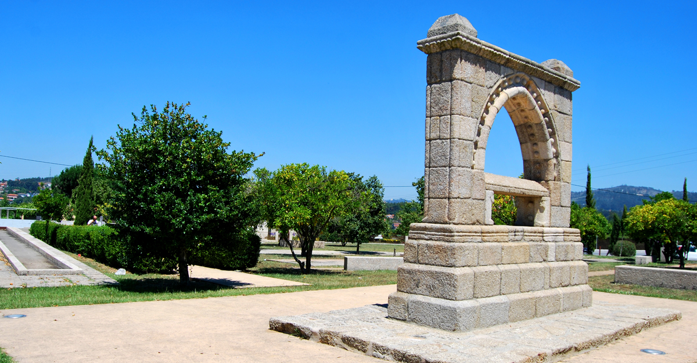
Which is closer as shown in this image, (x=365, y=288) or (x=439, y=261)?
(x=439, y=261)

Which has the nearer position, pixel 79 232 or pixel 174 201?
pixel 174 201

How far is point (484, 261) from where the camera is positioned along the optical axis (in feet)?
22.4

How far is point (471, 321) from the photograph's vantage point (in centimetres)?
631

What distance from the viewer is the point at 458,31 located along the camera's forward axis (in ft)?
22.5

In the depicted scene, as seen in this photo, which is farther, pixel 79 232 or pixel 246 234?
pixel 79 232

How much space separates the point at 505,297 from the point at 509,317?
278 millimetres

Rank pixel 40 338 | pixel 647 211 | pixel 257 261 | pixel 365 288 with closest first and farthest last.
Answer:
pixel 40 338, pixel 365 288, pixel 257 261, pixel 647 211

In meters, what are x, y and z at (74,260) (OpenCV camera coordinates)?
(-8.93, 2.57, 16.47)

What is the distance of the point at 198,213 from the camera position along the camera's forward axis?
33.4 feet

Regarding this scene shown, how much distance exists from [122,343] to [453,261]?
13.5ft

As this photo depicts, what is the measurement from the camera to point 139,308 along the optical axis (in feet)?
27.3

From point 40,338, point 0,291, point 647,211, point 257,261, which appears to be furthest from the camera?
point 647,211

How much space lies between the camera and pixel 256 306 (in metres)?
8.97

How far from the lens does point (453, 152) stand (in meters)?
6.78

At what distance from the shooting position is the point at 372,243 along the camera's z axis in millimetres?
54781

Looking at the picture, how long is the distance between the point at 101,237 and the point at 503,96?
1401cm

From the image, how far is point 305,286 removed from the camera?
483 inches

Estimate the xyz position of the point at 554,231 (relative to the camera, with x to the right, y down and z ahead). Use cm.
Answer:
(342, 83, 838)

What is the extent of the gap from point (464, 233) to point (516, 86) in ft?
9.27

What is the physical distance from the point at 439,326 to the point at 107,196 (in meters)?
7.74

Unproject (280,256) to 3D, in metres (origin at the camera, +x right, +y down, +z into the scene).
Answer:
(-3.40, 3.77, 25.41)

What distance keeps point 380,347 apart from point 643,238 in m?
24.7
